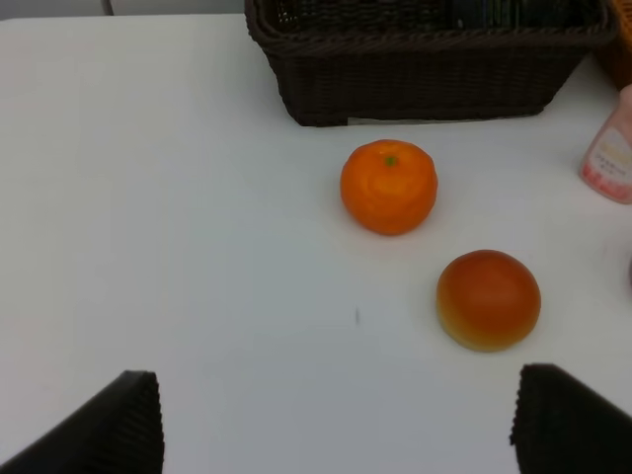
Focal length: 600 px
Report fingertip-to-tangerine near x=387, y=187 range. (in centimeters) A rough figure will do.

30

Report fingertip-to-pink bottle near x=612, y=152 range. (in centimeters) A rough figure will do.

38

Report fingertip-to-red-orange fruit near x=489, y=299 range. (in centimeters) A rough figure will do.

25

